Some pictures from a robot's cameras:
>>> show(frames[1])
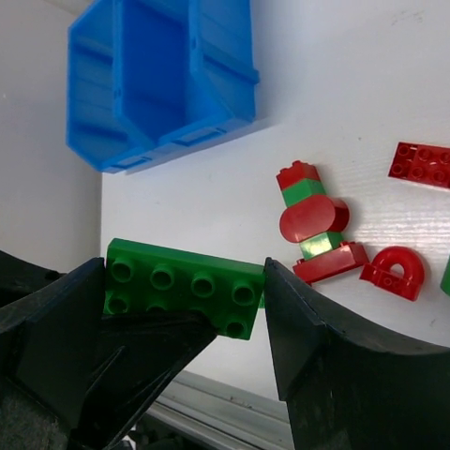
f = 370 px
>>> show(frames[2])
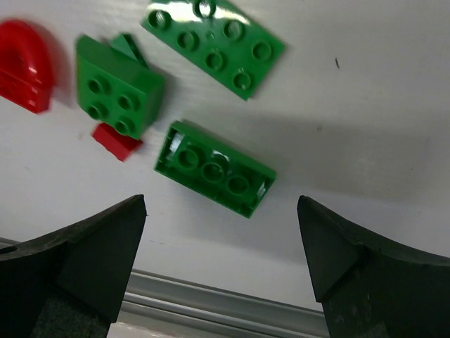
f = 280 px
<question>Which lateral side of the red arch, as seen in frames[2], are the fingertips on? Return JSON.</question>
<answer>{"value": "right"}</answer>
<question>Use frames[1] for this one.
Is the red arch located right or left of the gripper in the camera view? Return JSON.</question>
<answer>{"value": "right"}</answer>
